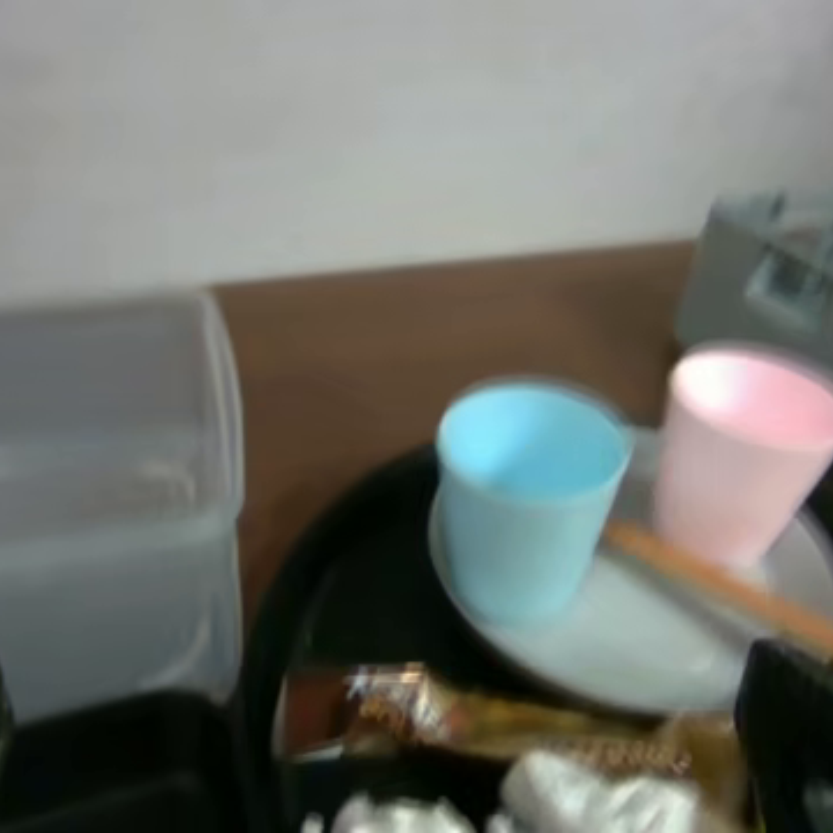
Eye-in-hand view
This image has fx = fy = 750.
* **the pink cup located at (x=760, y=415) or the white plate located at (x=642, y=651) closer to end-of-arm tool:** the white plate
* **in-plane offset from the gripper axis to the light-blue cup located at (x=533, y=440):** 7.1 centimeters right and 9.0 centimeters down
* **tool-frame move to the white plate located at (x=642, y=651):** 11.5 centimeters right, 16.2 centimeters down and 17.7 centimeters forward
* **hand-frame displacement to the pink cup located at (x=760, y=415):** 18.6 centimeters right, 8.7 centimeters down and 25.8 centimeters forward
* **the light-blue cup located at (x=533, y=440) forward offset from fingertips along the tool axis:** 23.7 centimeters
